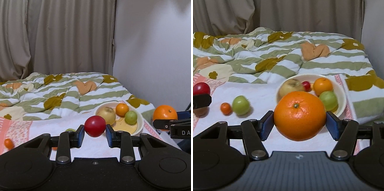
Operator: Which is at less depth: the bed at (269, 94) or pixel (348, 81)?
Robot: bed at (269, 94)
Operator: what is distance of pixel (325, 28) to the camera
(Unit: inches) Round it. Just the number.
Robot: 53
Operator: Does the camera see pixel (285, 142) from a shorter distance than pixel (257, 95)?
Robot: Yes.
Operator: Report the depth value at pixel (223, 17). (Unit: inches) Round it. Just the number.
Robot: 47
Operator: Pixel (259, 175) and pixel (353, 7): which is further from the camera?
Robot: pixel (353, 7)
